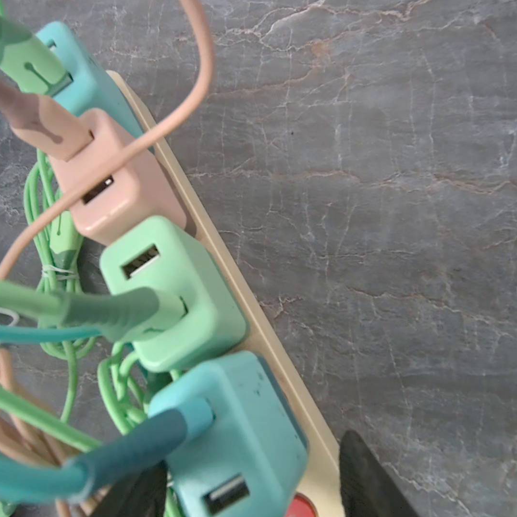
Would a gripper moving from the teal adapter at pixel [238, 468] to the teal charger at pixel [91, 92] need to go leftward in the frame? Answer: yes
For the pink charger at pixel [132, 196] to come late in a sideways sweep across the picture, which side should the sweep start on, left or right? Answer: right
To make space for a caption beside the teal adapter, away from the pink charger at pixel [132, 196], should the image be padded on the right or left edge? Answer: right
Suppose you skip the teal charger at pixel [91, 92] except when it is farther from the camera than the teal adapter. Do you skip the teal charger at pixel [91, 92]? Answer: no
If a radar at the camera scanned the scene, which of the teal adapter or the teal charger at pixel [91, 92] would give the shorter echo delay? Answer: the teal adapter
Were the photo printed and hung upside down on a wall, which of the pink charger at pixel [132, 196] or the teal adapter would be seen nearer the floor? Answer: the pink charger
